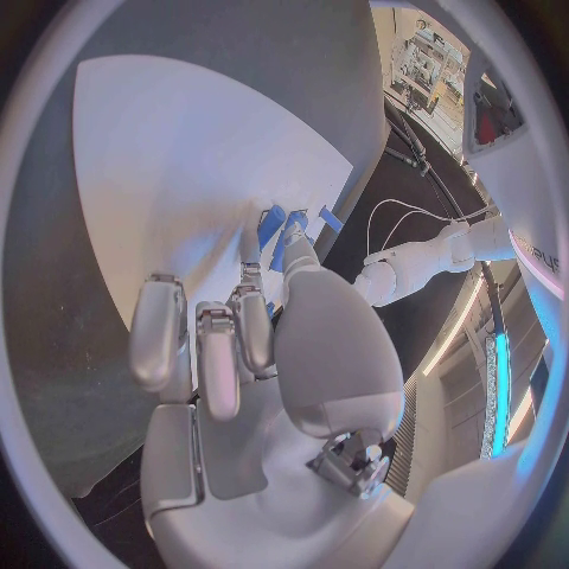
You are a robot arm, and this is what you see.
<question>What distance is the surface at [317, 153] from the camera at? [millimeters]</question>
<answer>Looks like 157 millimeters.</answer>
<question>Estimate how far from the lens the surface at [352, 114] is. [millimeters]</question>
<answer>It's about 163 millimeters away.</answer>
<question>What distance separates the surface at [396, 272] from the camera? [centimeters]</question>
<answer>Roughly 33.8 centimeters from the viewpoint.</answer>
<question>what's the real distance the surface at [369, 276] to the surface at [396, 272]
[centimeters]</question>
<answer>I get 7.6 centimeters.</answer>
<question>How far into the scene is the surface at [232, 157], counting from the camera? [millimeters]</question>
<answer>86 millimeters from the camera.</answer>
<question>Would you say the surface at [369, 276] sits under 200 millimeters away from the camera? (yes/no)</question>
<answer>no</answer>
